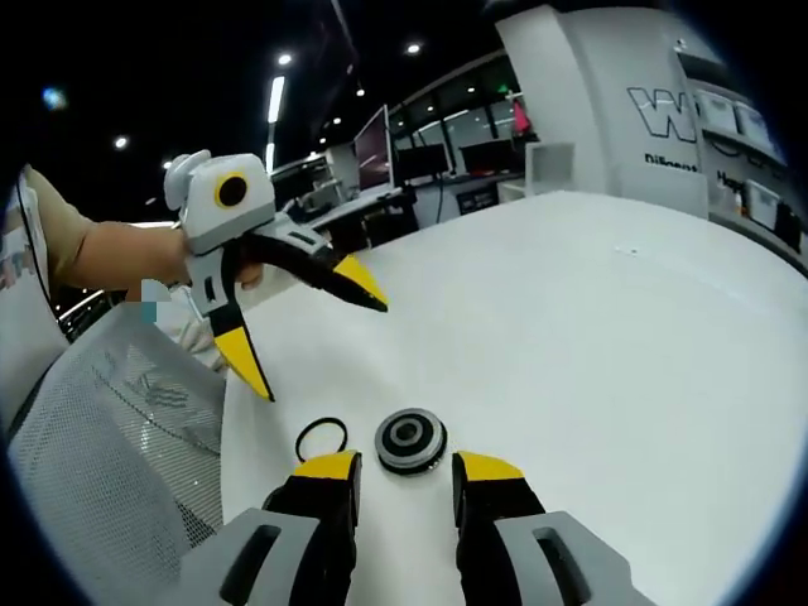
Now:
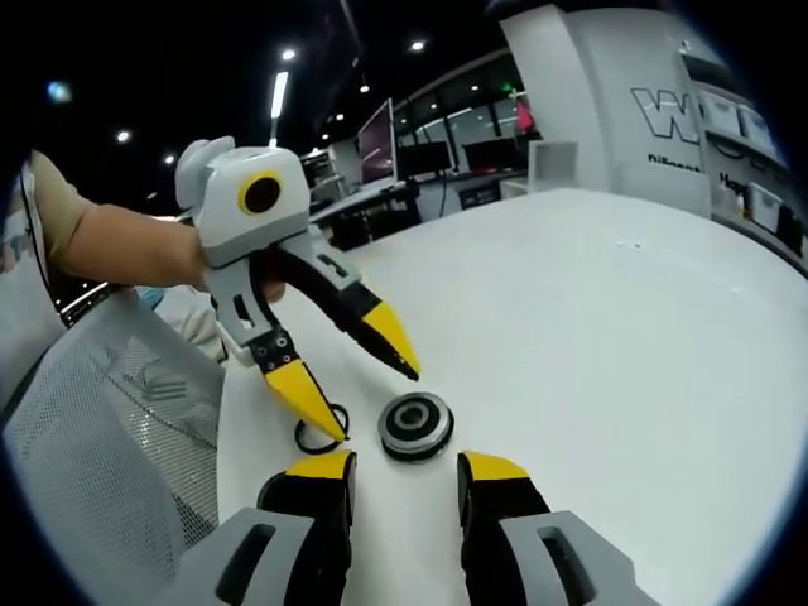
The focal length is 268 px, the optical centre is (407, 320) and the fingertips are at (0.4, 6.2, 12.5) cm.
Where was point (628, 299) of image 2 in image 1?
[624, 307]
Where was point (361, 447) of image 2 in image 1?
[363, 454]
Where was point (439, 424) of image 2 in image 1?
[433, 439]
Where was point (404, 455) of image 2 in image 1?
[400, 469]
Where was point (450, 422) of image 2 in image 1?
[443, 437]
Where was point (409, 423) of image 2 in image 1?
[404, 439]
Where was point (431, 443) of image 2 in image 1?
[426, 457]
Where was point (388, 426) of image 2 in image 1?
[384, 441]
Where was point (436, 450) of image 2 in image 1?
[430, 463]
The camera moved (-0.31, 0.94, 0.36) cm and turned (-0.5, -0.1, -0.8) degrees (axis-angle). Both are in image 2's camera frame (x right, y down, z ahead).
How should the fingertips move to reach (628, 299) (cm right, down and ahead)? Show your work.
Same point in image 1: (624, 307)
Lens distortion: too large to triangulate
Depth ≈ 20.4 cm
Right of the camera ≈ 22.5 cm
Down from the camera ≈ -2.1 cm
Offset = (right, down, depth) − fingertips = (22.5, -2.1, 20.4) − (0.4, 6.2, 12.5) = (22.1, -8.3, 7.9) cm
Would closing now pinch that exact spot? no
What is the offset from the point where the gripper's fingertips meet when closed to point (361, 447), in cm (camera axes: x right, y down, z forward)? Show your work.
Same point in image 1: (363, 454)
Lens distortion: small
Corrected for the turn = (363, 454) rotated by (0.5, 0.1, 0.8) degrees = (362, 450)
Parallax in y = 450 − 447 = 3 px, too small to triangulate
Depth ≈ 15.4 cm
Right of the camera ≈ -2.9 cm
Down from the camera ≈ 8.0 cm
Offset = (right, down, depth) − fingertips = (-2.9, 8.0, 15.4) − (0.4, 6.2, 12.5) = (-3.3, 1.8, 2.9) cm
Would closing now pinch that exact spot? no
